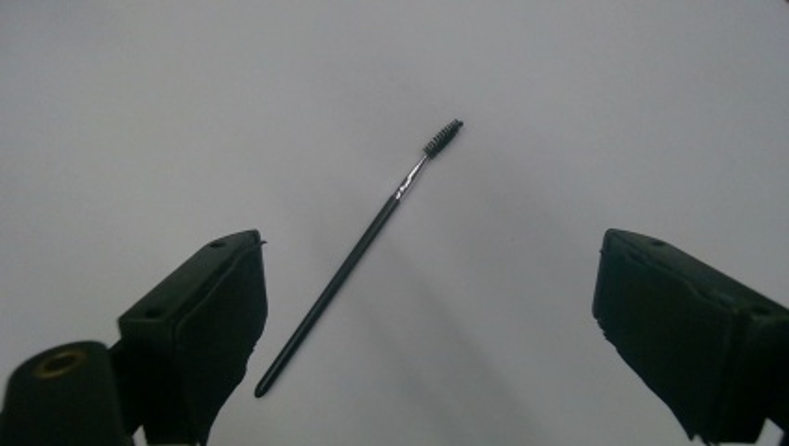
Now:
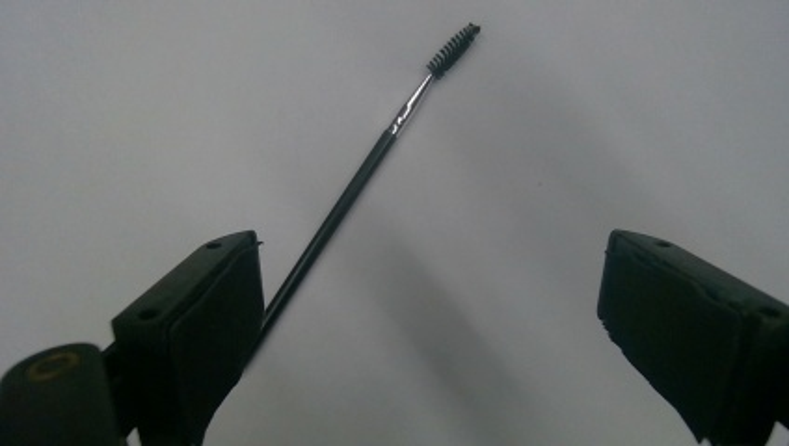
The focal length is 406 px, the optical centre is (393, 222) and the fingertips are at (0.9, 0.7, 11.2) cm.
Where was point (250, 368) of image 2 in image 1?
[257, 407]
